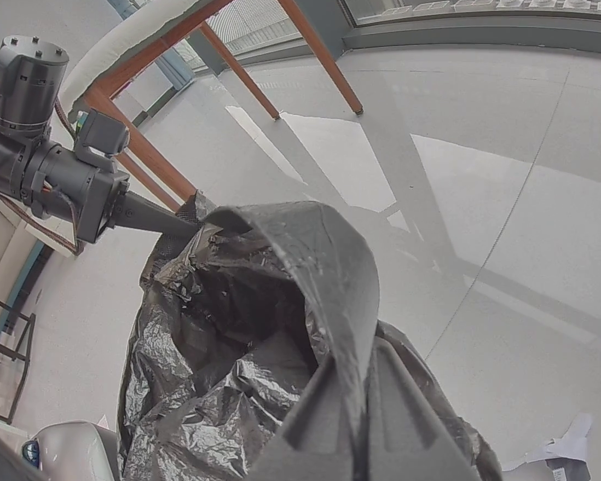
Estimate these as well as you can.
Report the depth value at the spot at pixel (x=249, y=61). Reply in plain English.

The distance from the camera to the spot at pixel (x=249, y=61) is 155.6 cm.

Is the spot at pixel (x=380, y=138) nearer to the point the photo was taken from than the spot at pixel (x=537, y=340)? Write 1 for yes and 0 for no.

0

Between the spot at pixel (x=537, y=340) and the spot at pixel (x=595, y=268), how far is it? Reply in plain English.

Between the spot at pixel (x=595, y=268) and the spot at pixel (x=537, y=340), the distance is 11.7 cm.

